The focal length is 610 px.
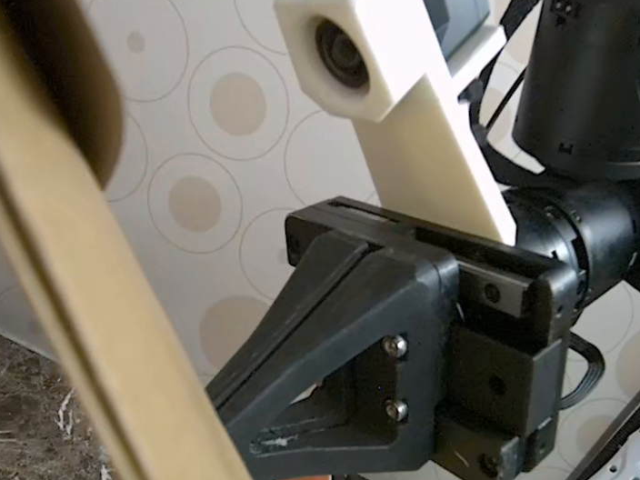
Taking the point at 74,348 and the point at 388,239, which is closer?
the point at 74,348

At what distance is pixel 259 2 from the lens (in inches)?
24.85

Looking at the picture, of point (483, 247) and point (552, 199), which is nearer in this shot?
point (483, 247)

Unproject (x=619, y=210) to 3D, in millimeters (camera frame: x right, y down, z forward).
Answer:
(114, -9, 233)

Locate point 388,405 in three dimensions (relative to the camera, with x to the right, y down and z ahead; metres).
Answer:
(0.021, 0.048, 0.180)

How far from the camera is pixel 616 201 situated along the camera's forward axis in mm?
233

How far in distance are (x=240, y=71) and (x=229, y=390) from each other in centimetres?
52.9

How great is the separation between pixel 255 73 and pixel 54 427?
38.5cm

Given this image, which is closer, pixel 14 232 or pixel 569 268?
pixel 14 232

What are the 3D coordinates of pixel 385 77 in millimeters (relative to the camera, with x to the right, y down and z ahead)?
(16, -35, 153)

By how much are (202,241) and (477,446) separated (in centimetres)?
55.5

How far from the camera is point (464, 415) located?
7.20 inches

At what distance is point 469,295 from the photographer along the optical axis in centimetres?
18.1

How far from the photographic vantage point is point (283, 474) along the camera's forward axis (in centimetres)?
16.6

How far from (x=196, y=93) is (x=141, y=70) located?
59 millimetres

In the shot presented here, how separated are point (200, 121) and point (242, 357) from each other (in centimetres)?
52.8

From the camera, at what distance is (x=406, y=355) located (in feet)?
0.570

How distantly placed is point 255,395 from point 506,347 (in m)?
0.071

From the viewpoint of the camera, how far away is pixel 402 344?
0.172m

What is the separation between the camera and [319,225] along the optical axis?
202 mm

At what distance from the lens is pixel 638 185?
234 mm

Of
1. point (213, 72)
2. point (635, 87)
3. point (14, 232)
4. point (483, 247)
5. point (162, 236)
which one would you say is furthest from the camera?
point (162, 236)

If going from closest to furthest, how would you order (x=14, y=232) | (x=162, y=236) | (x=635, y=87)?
(x=14, y=232) < (x=635, y=87) < (x=162, y=236)
